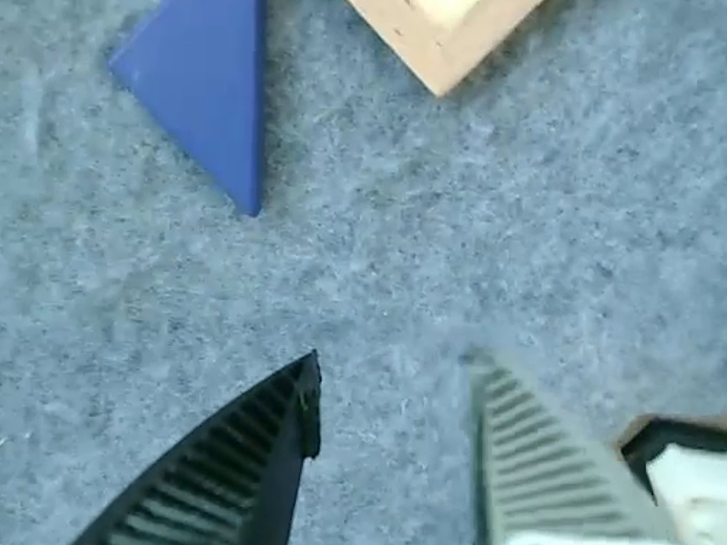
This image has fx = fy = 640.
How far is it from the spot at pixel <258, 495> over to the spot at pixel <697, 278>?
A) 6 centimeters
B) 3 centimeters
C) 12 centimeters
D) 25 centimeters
C
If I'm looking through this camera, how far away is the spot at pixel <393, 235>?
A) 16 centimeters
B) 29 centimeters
A
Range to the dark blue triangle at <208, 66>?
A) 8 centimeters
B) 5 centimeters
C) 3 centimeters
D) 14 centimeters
D
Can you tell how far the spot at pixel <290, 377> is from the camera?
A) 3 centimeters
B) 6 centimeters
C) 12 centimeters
C
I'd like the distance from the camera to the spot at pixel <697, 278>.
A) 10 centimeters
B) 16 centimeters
B
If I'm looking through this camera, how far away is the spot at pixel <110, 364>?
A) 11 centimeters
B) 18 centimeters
B
